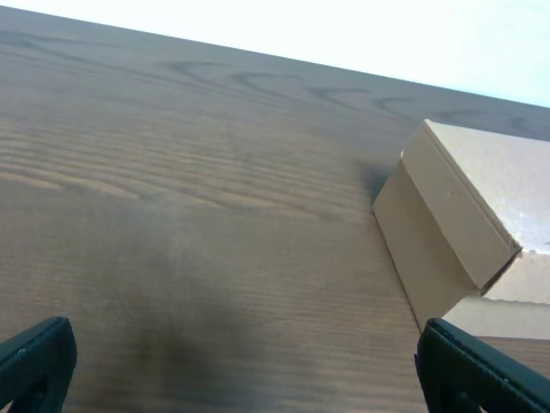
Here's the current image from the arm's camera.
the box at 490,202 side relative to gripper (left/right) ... Right.
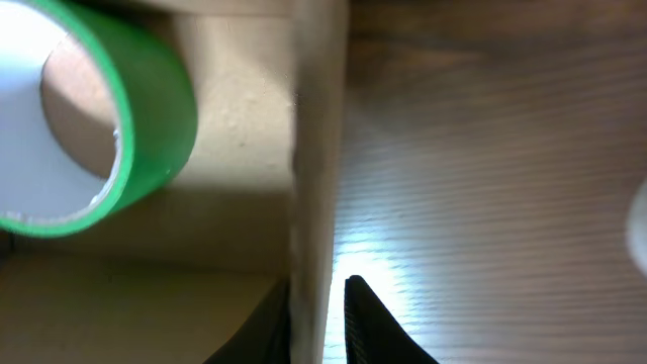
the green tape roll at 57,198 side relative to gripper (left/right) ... Left.
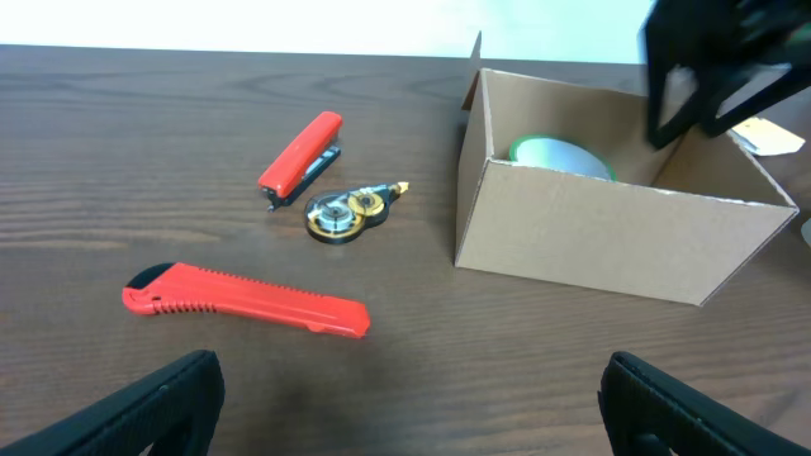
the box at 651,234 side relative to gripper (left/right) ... Right.
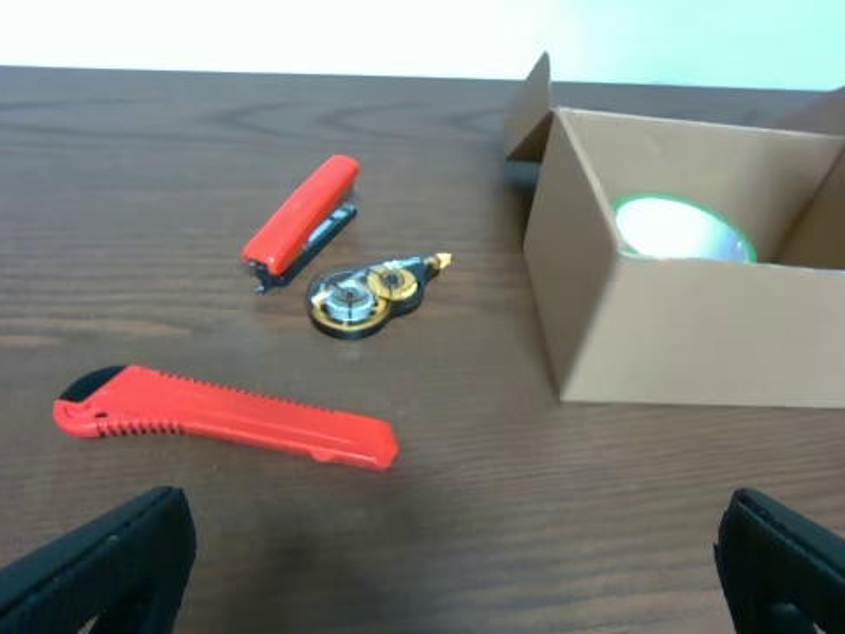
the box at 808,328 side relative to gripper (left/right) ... Right.
